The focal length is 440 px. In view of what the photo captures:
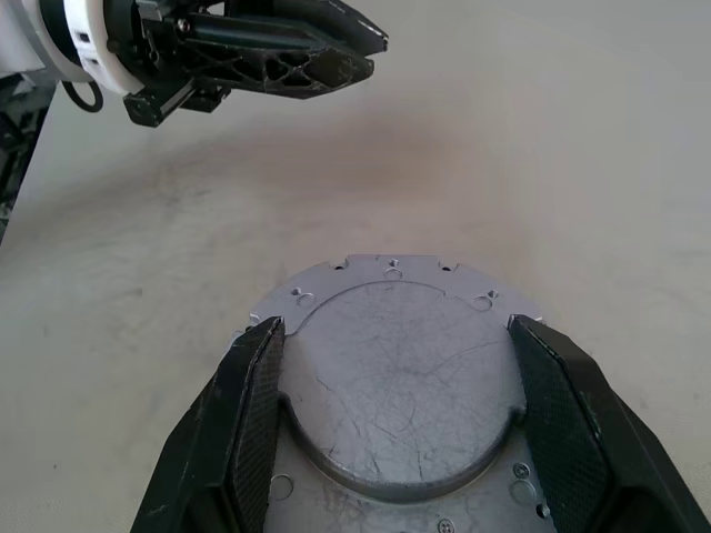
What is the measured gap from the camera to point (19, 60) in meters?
0.182

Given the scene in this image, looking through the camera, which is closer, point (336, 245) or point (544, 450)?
point (544, 450)

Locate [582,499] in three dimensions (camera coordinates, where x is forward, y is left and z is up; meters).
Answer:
(0.067, -0.035, -0.036)

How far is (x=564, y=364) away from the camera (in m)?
0.080

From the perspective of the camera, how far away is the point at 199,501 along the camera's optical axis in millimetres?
61

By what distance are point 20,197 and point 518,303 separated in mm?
296

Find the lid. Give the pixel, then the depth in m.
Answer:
[404,365], 0.098 m

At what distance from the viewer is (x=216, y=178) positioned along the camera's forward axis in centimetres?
24.0

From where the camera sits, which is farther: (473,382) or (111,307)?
(111,307)

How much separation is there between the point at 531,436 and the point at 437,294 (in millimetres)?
40

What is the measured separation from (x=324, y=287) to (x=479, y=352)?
4.2cm

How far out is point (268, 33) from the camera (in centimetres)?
14.6

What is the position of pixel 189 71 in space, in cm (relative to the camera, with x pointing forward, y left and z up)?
(16.5, 6.2, 7.3)

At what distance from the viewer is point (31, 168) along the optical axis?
28.8 centimetres

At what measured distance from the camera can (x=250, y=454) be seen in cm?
7.1

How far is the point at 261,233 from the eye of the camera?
0.205 meters

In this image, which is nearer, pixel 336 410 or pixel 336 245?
pixel 336 410

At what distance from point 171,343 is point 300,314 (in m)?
0.087
